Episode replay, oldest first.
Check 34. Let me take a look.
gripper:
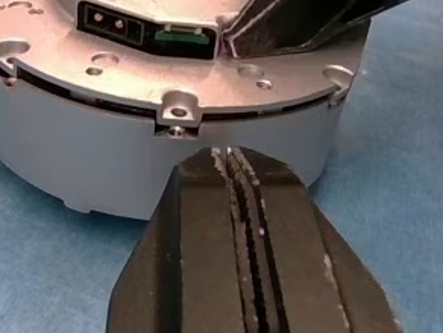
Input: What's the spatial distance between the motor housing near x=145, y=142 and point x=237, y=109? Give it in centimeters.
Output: 1.8 centimetres
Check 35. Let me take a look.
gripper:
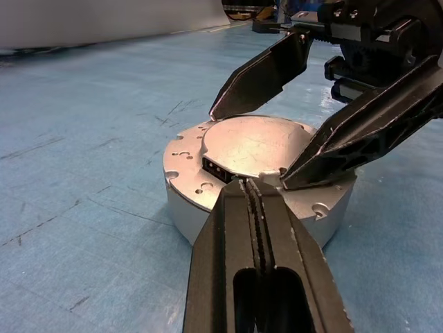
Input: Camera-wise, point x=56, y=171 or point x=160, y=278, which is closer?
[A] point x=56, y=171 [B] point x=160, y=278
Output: B
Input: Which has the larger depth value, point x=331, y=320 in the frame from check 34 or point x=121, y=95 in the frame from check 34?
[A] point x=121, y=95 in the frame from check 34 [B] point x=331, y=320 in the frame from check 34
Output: A
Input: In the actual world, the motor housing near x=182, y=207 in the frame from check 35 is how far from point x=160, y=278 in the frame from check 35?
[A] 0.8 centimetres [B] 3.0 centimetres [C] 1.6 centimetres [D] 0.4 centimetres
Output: B
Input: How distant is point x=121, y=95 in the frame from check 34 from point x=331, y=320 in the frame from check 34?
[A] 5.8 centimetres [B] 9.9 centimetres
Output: A
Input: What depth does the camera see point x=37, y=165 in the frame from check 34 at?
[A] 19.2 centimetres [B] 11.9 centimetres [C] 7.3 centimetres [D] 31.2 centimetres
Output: B
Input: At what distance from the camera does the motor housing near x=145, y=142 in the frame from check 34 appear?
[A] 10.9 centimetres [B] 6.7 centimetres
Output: A
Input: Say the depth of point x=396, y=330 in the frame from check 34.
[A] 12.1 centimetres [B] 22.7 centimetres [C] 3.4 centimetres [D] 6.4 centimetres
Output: D
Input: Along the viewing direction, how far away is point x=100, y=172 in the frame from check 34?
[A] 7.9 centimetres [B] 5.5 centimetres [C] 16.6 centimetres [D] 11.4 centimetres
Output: D
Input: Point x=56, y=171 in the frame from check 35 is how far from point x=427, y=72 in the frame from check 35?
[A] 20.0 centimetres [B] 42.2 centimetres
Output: A
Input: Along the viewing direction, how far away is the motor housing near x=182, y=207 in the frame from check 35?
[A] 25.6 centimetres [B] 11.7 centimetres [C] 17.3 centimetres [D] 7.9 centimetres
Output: B
